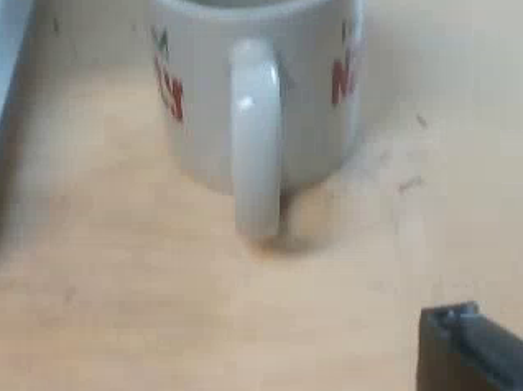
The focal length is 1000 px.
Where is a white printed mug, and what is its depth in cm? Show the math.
Location: (212, 91)
Opposite edges: (155, 74), (361, 55)
Span in pixels = sqrt((361 - 155)**2 + (74 - 55)**2) = 207 px
Real span ~ 7.6 cm
Distance from the camera = focal length * real span / span in pixels = 1000 * 7.6 / 207 = 36.7 cm
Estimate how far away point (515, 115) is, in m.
0.41
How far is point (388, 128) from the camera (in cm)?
41.8
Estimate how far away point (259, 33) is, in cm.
33.7
